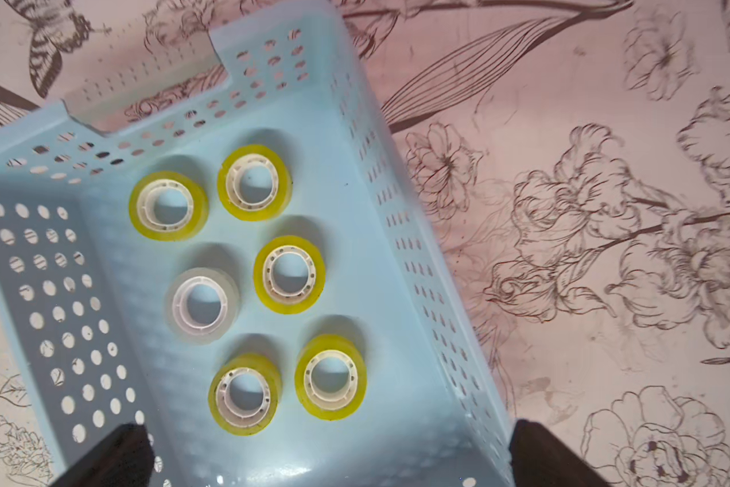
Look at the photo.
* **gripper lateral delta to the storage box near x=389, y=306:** Right: 4.1 centimeters.
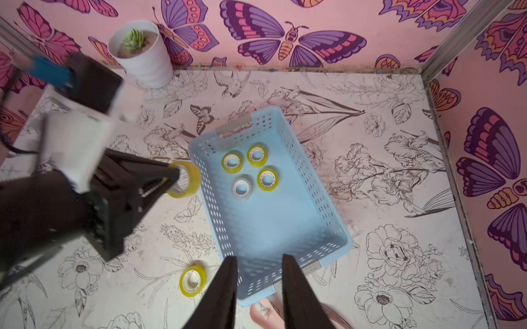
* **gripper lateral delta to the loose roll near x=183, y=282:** Left: 14.8 centimeters.
